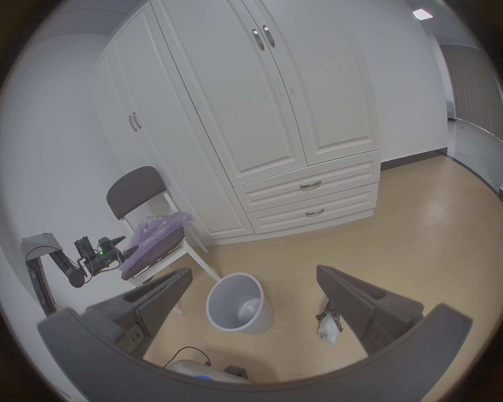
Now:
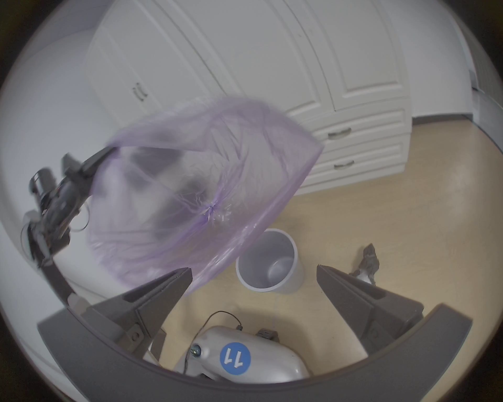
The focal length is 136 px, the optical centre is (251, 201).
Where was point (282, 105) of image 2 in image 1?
[260, 158]
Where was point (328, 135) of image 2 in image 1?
[300, 187]
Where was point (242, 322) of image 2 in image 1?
[210, 359]
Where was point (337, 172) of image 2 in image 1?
[308, 219]
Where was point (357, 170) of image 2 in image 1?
[327, 217]
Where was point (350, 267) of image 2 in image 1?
[317, 309]
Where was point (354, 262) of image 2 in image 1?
[321, 305]
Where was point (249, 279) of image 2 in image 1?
[218, 319]
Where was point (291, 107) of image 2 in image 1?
[268, 161]
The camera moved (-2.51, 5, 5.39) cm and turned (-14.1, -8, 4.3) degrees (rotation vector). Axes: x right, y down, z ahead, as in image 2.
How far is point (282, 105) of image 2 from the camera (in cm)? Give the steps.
Same point in image 1: (260, 158)
Lens distortion: too large to triangulate
Depth by eye ~ 49.0 cm
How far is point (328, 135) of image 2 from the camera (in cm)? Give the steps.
Same point in image 1: (300, 187)
Lens distortion: too large to triangulate
Depth by eye ~ 53.4 cm
